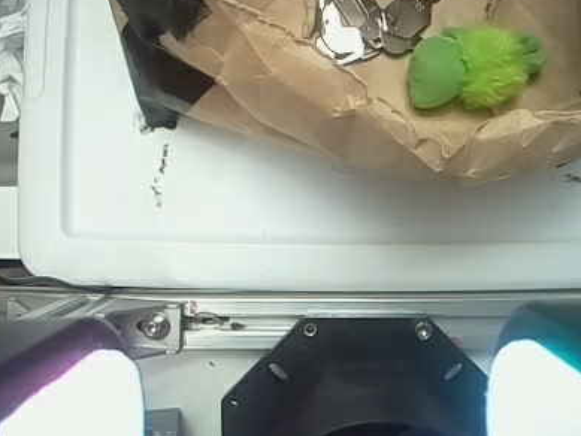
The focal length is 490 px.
- range the point at (371, 220) to the point at (526, 20) (millimetres): 147
- the point at (70, 217) depth value (millimetres): 281
- depth to the point at (229, 184) (millimetres): 277
- est. distance the point at (344, 36) to the point at (70, 217) (millimetres): 186
- viewer distance to the point at (371, 220) (millimetres): 275
- camera depth of the point at (344, 36) (millimetres): 270
- the point at (174, 167) depth (from camera) (millimetres): 278
